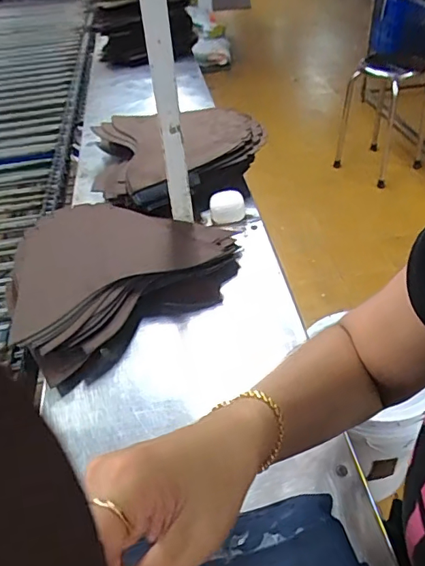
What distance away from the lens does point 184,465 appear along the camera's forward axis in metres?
0.216

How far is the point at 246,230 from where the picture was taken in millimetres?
739

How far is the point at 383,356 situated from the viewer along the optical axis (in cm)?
35.2

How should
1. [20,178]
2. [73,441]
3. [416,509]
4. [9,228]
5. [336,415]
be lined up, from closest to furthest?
[416,509] < [336,415] < [73,441] < [9,228] < [20,178]

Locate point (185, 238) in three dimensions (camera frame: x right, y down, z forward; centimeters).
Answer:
(-3.5, -5.8, 64.9)

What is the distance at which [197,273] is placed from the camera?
62.1cm

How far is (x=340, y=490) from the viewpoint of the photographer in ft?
1.389

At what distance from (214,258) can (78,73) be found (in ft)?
3.748

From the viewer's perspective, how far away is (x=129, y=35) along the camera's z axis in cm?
130.8

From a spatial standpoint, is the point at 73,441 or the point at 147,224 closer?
the point at 73,441

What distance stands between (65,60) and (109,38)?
10.01 inches

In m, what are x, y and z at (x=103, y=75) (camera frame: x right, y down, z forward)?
(-0.291, -0.556, 1.343)

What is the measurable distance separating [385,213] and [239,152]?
1.487 metres

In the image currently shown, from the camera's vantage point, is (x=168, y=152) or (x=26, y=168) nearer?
(x=168, y=152)

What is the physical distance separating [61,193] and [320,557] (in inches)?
28.76

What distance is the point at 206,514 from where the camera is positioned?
0.212 meters

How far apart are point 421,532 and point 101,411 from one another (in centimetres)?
33.8

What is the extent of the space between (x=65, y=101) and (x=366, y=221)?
4.228 feet

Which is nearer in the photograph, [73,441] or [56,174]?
[73,441]

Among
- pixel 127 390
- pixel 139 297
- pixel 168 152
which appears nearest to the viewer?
pixel 127 390

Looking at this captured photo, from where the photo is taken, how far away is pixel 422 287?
307 mm

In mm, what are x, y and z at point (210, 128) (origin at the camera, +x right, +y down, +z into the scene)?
(-3, -264, 852)

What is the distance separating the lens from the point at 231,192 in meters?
0.747
